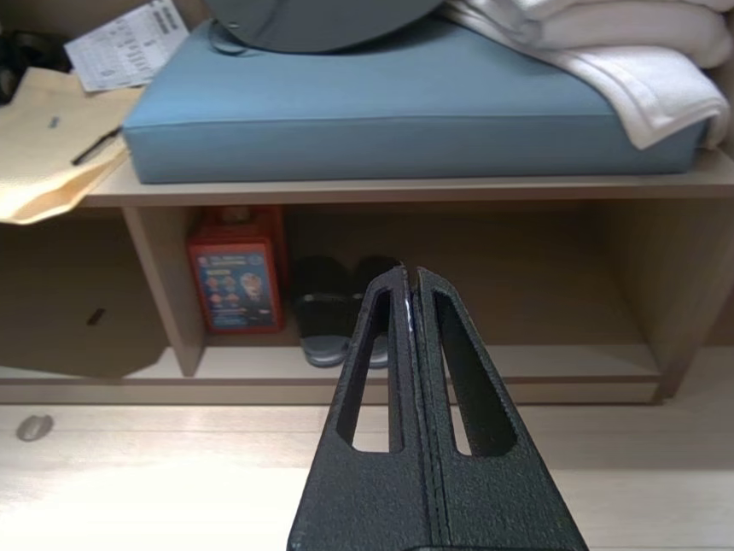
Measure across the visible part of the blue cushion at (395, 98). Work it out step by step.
True size ≈ 56.7 cm
Endpoints: (138, 104), (600, 95)
Size in the image = √((600 − 138)² + (104 − 95)²) = 462 px
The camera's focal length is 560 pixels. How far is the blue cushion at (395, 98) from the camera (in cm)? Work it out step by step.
Distance = focal length × true size ÷ size in the image = 560 × 56.7 ÷ 462 = 68.7 cm
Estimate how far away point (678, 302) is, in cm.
85.8
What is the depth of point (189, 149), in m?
0.685
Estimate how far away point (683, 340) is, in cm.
85.7
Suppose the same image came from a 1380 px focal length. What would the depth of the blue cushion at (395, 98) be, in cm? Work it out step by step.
Distance = focal length × true size ÷ size in the image = 1380 × 56.7 ÷ 462 = 169.4 cm
